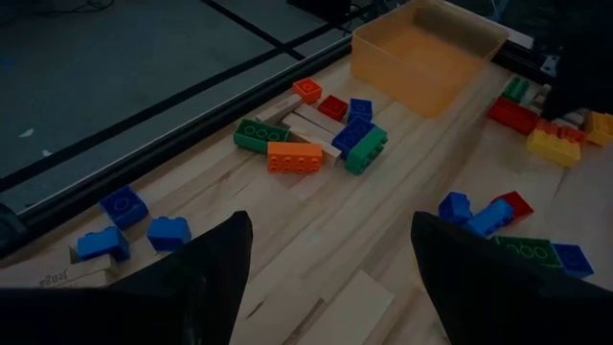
Input: What length does the orange brick at (294,157) have in inches? Answer in JSON.
Output: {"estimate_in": 2.5}
Input: Let's figure out how wide the orange brick at (294,157) is. In inches, please. Answer in JSON.
Output: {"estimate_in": 1.4}
Input: Estimate the camera's range to the orange brick at (294,157). In inches, please. Answer in JSON.
Output: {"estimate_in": 14.4}
Input: Length of the straight line joining the green brick at (254,133) and the orange brick at (294,157) in inches? Answer in JSON.
Output: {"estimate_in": 2.6}
